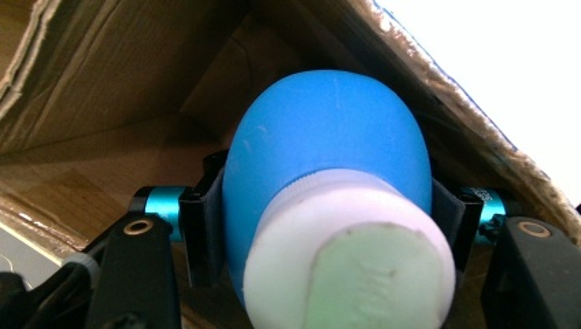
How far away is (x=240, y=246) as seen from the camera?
83 millimetres

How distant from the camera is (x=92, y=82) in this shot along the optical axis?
3.75 inches

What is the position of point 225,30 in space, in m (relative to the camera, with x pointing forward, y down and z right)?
(0.198, -0.090, -0.044)

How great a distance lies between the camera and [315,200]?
0.191ft

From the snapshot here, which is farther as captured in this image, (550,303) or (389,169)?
(389,169)

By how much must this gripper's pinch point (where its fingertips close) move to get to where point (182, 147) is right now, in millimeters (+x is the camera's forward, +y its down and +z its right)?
(65, -18, -74)

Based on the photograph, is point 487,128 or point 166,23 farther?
point 166,23

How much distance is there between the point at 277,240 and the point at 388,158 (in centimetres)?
4.0

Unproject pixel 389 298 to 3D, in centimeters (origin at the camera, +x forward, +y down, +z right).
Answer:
(5.3, 2.4, 1.8)

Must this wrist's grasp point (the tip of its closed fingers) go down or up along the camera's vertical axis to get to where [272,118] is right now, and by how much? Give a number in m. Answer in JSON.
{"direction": "up", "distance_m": 0.020}

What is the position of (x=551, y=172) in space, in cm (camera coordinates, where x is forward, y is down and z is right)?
(23.9, 0.6, 21.1)

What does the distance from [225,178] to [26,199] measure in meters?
0.05

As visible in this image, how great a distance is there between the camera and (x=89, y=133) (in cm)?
11.8

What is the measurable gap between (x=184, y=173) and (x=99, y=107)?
55mm

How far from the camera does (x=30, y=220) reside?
7.6 centimetres

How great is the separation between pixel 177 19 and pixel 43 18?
0.225 feet

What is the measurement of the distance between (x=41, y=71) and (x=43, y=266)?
11.34 inches

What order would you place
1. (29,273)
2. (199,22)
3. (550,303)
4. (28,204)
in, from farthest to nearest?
(29,273), (199,22), (28,204), (550,303)

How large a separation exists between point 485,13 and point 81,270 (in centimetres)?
27.2

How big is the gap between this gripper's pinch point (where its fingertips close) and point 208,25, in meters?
0.11

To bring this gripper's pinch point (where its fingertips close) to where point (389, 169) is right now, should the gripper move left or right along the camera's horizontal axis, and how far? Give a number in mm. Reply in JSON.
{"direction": "right", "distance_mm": 17}

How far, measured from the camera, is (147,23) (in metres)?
0.10

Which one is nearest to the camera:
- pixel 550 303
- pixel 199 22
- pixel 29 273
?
pixel 550 303

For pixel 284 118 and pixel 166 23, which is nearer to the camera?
pixel 284 118

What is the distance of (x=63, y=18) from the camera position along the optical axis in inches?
2.61

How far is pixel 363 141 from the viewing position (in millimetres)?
79

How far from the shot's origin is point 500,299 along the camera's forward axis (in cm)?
6.9
